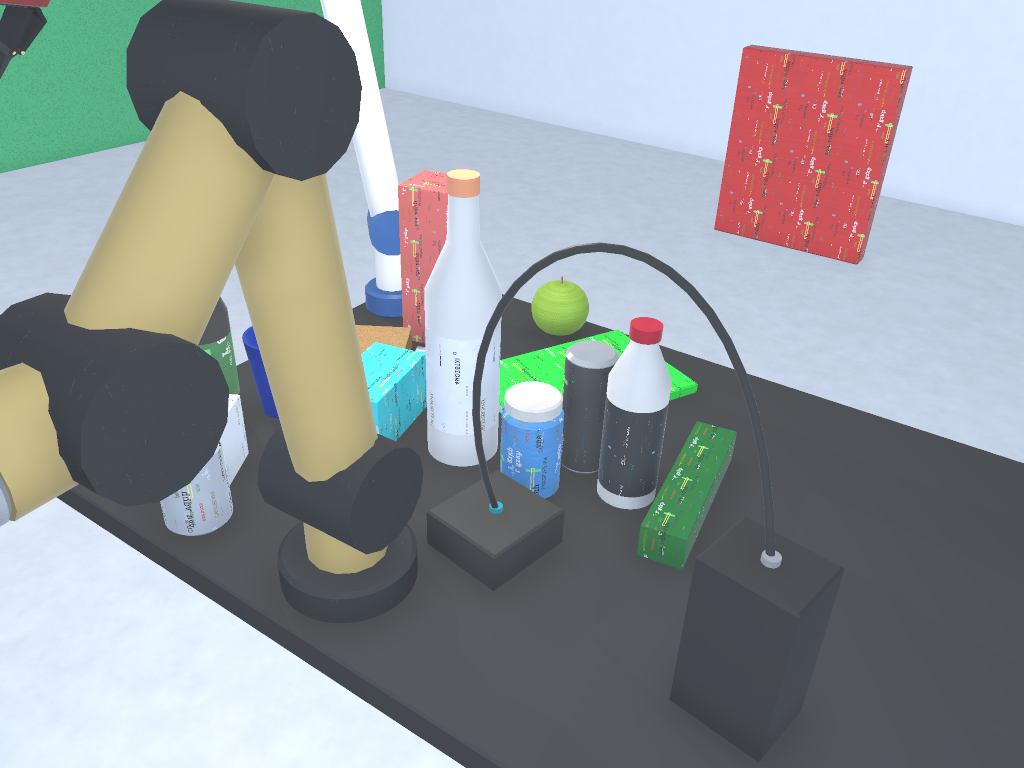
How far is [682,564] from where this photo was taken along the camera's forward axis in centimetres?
77.7

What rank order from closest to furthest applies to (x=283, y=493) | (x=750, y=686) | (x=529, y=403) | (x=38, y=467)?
(x=38, y=467) → (x=750, y=686) → (x=283, y=493) → (x=529, y=403)

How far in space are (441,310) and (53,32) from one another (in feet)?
11.657

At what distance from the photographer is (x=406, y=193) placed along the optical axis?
103.7 cm

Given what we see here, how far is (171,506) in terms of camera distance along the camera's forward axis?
0.776m

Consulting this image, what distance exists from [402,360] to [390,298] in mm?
247

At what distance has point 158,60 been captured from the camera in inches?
18.78

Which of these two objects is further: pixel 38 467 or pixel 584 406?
pixel 584 406

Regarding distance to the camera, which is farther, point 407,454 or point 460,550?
point 460,550

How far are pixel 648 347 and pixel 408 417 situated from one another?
0.307m

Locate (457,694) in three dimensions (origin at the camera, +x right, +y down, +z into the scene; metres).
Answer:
(-0.042, 0.237, 0.656)

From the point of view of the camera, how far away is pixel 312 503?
0.666m

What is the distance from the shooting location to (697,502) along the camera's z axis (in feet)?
2.647

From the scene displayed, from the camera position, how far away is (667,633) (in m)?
0.715

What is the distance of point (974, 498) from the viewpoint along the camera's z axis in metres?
0.886

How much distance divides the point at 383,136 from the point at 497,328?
14.96 inches

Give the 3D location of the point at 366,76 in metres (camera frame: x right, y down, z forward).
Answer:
(-0.176, -0.372, 1.041)
